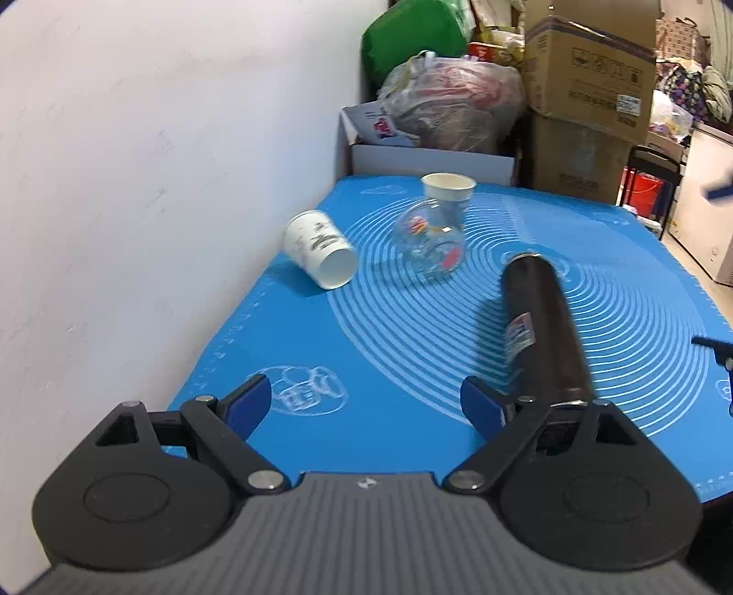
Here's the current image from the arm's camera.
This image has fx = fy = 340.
(1) Which object, the black tumbler seen at (543,330) or the blue mat seen at (403,357), has more distance to the camera?
(A) the blue mat
(B) the black tumbler
Solution: (A) the blue mat
(2) Determine the additional camera distance of the spot at (529,219) over the white paper cup seen at (321,250).
(A) 0.598 meters
(B) 0.192 meters
(C) 0.281 meters
(D) 0.410 meters
Solution: (B) 0.192 meters
(3) Let me know whether the plastic bag seen at (454,101) is farther from the camera than 0.49 meters.
(A) No
(B) Yes
Solution: (B) Yes
